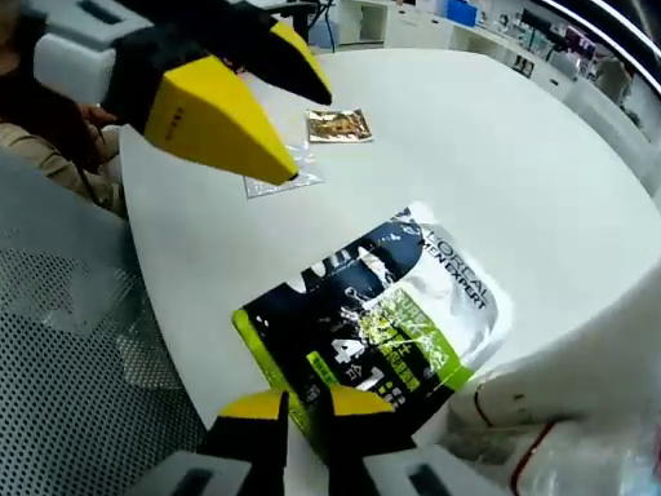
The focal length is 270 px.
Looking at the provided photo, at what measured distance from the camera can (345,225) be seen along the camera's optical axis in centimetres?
19.2

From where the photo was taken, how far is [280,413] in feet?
0.263

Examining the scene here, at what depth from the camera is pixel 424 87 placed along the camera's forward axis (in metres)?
0.360

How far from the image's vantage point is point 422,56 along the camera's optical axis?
492mm

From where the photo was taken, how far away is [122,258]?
6.72 inches

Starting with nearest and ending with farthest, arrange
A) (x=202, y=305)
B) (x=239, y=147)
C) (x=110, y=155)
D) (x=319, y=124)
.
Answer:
(x=239, y=147) < (x=202, y=305) < (x=319, y=124) < (x=110, y=155)

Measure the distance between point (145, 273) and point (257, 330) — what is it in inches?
3.89

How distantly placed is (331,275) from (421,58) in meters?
0.577

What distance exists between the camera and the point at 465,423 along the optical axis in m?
0.103

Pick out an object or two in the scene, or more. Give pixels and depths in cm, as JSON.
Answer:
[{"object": "worktop", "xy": [504, 167], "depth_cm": 25.3}, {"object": "sachet", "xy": [373, 327], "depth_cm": 14.8}]

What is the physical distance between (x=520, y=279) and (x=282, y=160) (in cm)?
19.6

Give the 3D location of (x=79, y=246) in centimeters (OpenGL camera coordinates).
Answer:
(-18.3, 0.6, -13.5)

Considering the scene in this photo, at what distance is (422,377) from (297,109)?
29.6 cm

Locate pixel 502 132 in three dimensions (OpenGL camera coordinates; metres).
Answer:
(0.248, 0.167, -0.305)

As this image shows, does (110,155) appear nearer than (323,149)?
No

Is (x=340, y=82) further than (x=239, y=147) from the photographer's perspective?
Yes

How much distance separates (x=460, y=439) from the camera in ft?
0.340

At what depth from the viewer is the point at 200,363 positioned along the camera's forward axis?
132 millimetres
